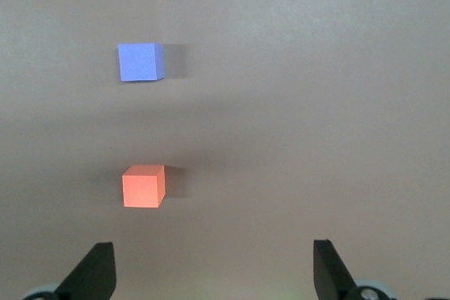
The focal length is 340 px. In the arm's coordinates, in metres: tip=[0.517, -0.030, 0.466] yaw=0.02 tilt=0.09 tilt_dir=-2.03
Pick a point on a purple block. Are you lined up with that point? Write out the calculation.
Purple block: pixel (140, 60)
Going straight down, the gripper lands at: (239, 105)
Offset right in the image ~ -0.156 m
Offset up in the image ~ 0.084 m
Image right, in the arm's axes = (cos(yaw), sin(yaw)) = (cos(0.02), sin(0.02)) = (1.000, 0.020)
Image up, in the arm's axes = (-sin(yaw), cos(yaw)) = (-0.020, 1.000)
Move = offset right * image right + offset up * image up = -0.156 * (1.000, 0.020) + 0.084 * (-0.020, 1.000) = (-0.158, 0.081) m
Goal = tip + move = (0.517, -0.030) + (-0.158, 0.081) = (0.359, 0.051) m
Length of the move = sqrt((-0.158)**2 + 0.081**2) = 0.178 m
Lined up (within 0.02 m)? 0.178 >= 0.02, so no
